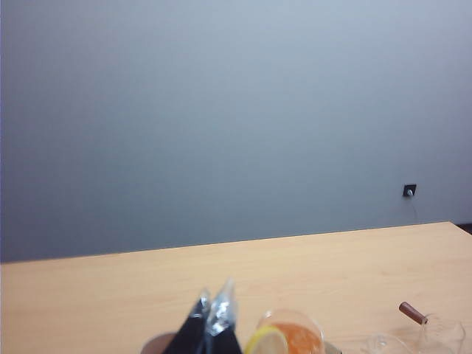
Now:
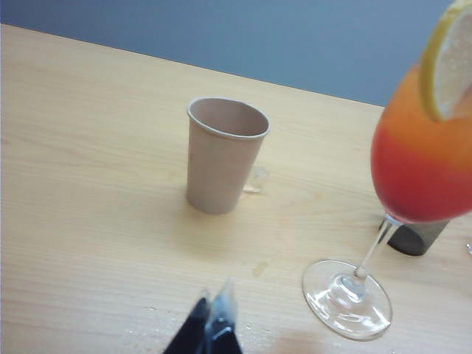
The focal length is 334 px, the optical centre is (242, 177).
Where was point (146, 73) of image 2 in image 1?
[101, 279]
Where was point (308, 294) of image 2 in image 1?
out of view
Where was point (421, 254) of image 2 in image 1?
out of view
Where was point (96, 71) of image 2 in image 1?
[60, 296]
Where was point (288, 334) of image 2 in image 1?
out of view
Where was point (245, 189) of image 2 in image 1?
out of view
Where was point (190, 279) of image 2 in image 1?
out of view
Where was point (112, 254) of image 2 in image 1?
out of view
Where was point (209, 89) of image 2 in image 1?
[155, 276]
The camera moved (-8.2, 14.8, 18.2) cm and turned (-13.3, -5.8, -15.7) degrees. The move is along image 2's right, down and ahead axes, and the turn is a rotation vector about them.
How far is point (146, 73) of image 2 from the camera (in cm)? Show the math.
Same point in image 1: (101, 279)
Lens distortion: small
Without the rotation = (101, 279) rotated by (13.3, 5.8, 15.7) degrees = (132, 163)
Disparity in y = 163 - 73 = 90 px
Pixels from centre = 163 - 177 = -14 px
Depth = (focal length · move down - pixels from centre · move ahead) / disparity = (334 · 14.8 - (-14) · 18.2) / 90 = (4943.2 - (-254.8)) / 90 = 5198 / 90 = 57.8 cm
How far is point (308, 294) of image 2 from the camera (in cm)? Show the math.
Same point in image 1: out of view, so can't triangulate
Depth ≈ 26.6 cm
